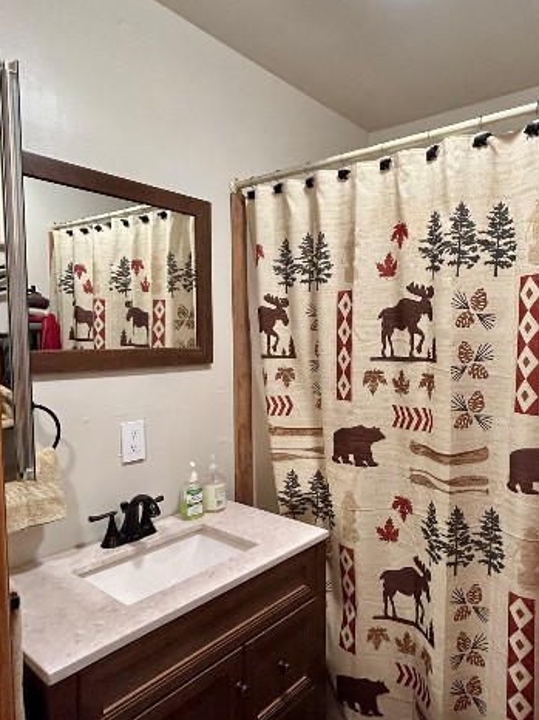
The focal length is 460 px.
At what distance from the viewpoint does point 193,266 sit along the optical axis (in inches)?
63.2

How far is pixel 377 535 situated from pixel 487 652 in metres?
0.44

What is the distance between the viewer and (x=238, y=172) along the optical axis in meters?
1.73

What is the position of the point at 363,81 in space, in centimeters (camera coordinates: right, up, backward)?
(39, 109, -176)

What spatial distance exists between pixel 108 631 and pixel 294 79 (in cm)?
190

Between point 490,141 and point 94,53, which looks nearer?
point 490,141

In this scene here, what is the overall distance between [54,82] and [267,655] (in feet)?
5.25

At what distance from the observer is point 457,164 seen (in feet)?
3.91

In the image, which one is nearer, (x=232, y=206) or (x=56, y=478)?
(x=56, y=478)

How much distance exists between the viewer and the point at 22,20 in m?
1.26

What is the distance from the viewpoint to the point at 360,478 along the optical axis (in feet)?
4.80

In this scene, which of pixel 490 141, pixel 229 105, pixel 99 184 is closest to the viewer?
pixel 490 141

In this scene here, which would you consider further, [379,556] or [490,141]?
[379,556]

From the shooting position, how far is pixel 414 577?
1.38 metres

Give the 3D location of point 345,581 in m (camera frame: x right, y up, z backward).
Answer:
(0.27, -0.76, -1.52)

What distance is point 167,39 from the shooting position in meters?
1.51

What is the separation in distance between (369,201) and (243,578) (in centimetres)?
112

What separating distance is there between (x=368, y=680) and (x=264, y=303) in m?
1.35

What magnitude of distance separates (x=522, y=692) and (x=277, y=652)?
676 millimetres

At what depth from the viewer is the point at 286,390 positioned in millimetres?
1647

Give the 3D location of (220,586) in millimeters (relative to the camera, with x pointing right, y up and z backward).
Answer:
(-100, -515, -1053)

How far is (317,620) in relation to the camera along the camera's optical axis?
1317 millimetres

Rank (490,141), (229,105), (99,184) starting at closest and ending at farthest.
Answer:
(490,141)
(99,184)
(229,105)
